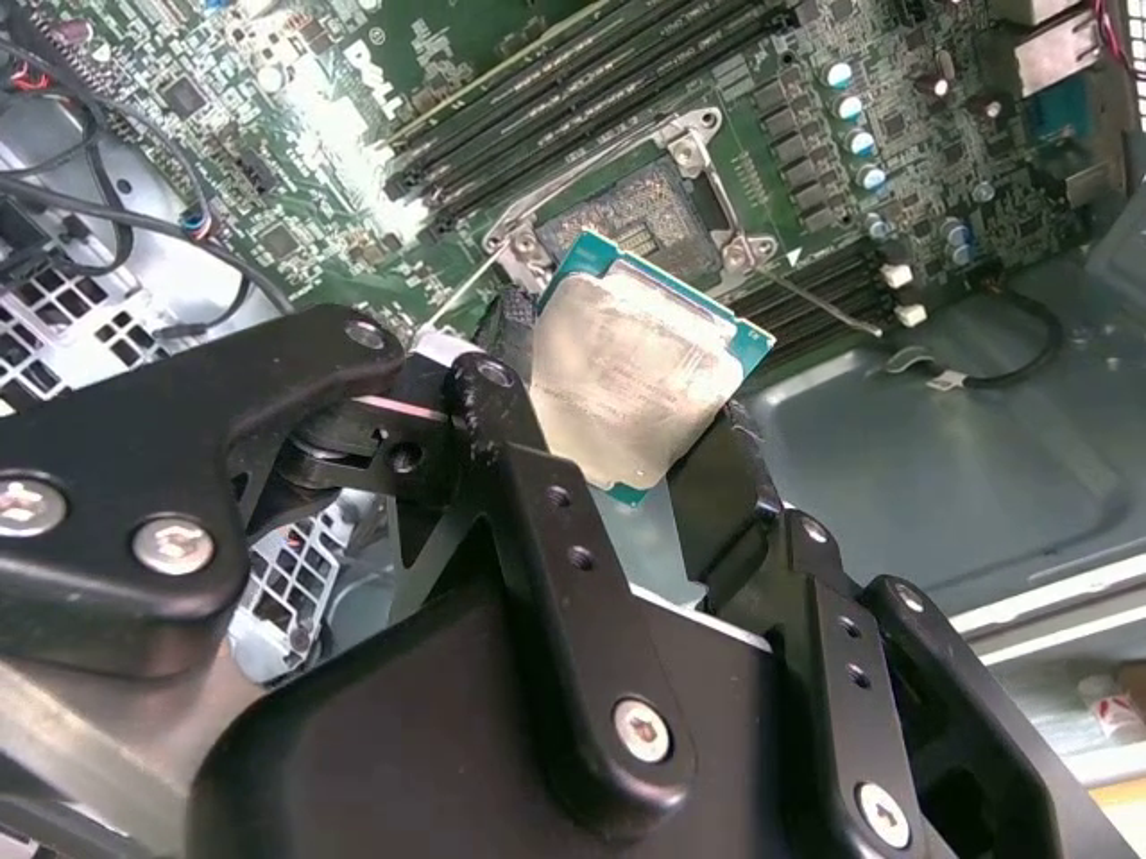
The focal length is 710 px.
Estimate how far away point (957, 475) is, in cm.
24.0
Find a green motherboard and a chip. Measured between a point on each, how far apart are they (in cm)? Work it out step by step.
Green motherboard: pixel (367, 135), depth ≈ 26.2 cm
Chip: pixel (181, 93), depth ≈ 25.3 cm
Difference across the image ≈ 6.6 cm
Depth difference = 26.2 - 25.3 = 0.9 cm
Total distance = √(difference across the image² + depth difference²) = √(6.6² + 0.9²) = 6.7 cm
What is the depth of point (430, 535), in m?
0.102
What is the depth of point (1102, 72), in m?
0.226
